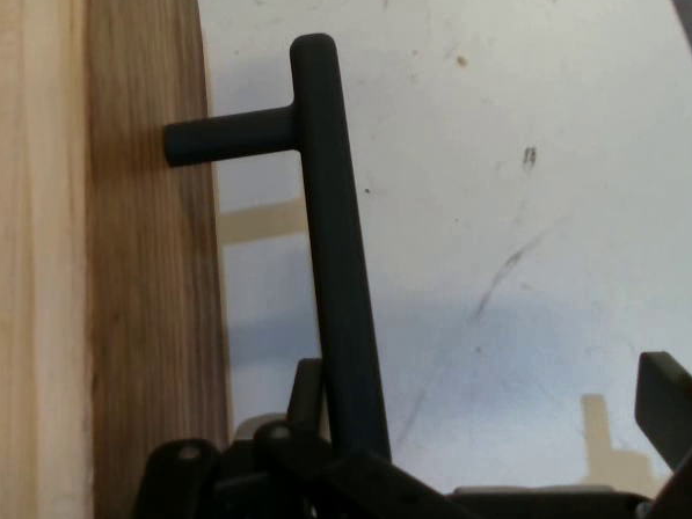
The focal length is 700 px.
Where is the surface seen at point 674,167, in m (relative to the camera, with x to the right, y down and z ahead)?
(0.120, -0.034, 0.258)

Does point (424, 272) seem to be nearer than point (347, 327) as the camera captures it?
No

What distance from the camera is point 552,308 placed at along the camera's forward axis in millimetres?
248

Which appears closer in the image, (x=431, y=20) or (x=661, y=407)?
(x=661, y=407)

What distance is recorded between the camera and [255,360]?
10.09 inches

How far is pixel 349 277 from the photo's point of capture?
0.585 feet

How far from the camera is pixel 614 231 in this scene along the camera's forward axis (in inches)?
9.98

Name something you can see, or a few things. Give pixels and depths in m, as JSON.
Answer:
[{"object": "handle", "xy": [333, 276], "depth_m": 0.178}]

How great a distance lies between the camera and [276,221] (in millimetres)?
272

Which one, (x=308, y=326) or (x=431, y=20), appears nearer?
(x=308, y=326)

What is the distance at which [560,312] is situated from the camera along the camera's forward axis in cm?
24.7

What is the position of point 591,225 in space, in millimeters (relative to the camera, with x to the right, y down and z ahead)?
(89, -12, 255)

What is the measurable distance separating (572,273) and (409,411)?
0.076m

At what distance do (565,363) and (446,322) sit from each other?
4.2cm

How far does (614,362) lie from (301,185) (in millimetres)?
131

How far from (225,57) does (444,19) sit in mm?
94

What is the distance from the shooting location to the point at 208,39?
0.303m

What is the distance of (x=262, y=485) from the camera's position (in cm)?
12.3
